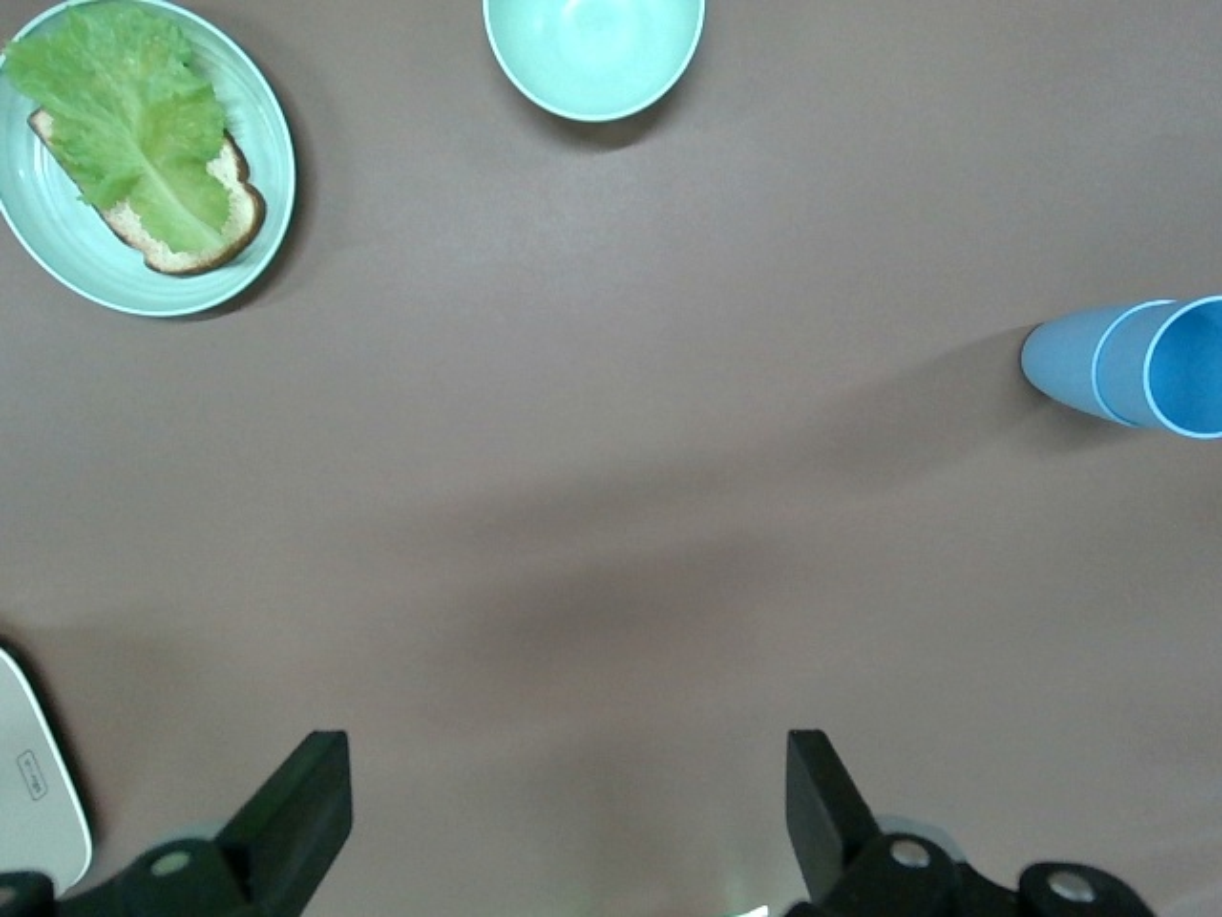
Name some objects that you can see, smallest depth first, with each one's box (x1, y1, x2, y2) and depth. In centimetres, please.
- green lettuce leaf: [6, 0, 229, 252], 46.7 cm
- blue cup: [1096, 296, 1222, 439], 47.8 cm
- mint green bowl: [483, 0, 705, 122], 48.7 cm
- blue cup: [1022, 300, 1170, 426], 49.3 cm
- bread slice: [29, 109, 265, 277], 49.5 cm
- light green plate: [0, 0, 296, 317], 49.8 cm

